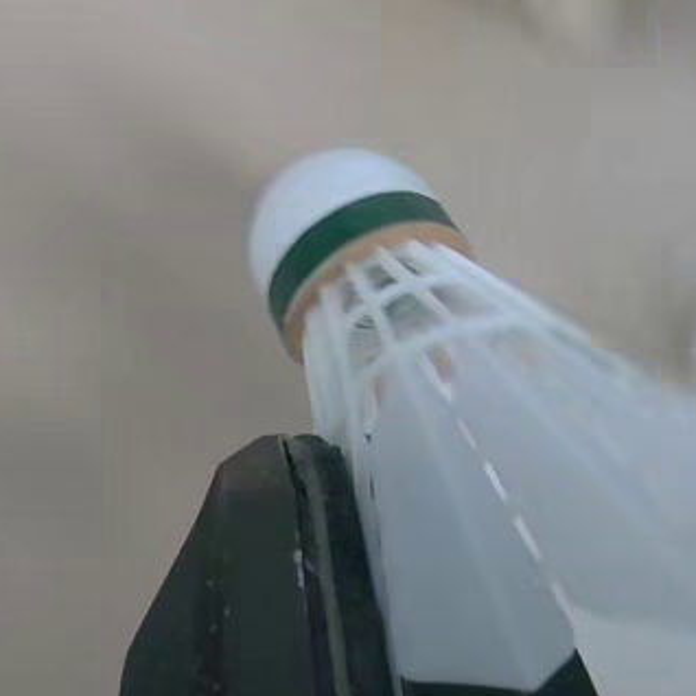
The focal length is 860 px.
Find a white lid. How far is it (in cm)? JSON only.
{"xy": [320, 184], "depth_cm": 10.4}
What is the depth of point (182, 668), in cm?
6.1
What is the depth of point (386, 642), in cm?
6.0
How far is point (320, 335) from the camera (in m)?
0.096
